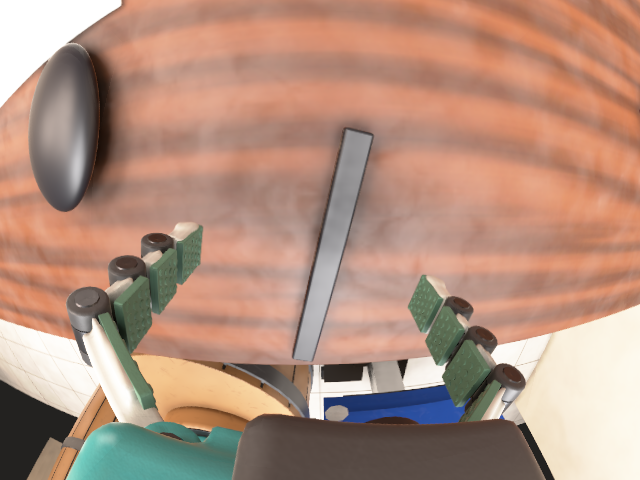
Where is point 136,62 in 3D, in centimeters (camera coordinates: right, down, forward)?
(-12.4, -12.0, 14.5)

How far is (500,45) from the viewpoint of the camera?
0.469 feet

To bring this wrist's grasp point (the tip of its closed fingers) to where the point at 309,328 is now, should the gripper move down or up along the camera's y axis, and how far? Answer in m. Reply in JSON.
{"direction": "down", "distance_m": 0.051}

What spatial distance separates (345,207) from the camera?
176 millimetres

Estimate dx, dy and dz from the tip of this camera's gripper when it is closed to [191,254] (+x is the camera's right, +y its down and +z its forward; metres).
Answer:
(-0.057, -0.008, -0.019)

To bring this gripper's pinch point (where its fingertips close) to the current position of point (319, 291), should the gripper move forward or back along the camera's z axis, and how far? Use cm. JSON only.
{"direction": "forward", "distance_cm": 5.0}

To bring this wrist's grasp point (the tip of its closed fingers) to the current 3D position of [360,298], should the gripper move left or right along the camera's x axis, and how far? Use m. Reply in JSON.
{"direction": "right", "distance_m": 0.035}

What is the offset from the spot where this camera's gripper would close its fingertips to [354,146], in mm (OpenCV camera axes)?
(24, -69, 13)

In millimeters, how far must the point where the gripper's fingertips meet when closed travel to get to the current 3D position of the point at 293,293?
70

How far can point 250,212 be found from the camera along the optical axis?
18.9cm

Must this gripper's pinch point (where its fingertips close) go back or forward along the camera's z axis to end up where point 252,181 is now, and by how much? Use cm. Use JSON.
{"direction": "forward", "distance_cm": 3.2}

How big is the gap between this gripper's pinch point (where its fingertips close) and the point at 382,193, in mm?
73

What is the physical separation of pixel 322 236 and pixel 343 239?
0.044ft

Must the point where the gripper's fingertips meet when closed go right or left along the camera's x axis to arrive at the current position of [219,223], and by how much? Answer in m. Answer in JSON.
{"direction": "left", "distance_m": 0.064}

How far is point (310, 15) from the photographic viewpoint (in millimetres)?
140

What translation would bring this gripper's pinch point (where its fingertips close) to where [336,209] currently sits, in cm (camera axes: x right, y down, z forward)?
(1.4, -3.4, 2.8)

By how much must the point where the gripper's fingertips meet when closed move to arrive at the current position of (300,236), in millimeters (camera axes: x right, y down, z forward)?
(-9, -18, 47)

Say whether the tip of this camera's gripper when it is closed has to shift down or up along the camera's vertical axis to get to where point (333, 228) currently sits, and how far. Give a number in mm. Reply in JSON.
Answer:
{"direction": "up", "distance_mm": 22}

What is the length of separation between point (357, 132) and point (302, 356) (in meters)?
0.172
